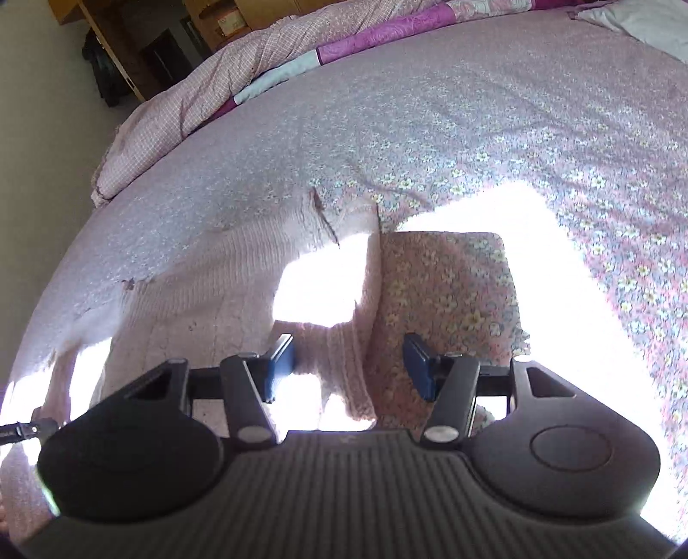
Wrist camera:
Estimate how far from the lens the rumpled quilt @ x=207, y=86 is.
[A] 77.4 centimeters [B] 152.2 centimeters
[A] 77.4 centimeters
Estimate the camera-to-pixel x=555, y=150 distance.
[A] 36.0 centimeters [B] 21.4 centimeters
[B] 21.4 centimeters
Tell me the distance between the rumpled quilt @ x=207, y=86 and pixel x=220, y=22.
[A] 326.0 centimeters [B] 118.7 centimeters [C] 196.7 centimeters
[C] 196.7 centimeters
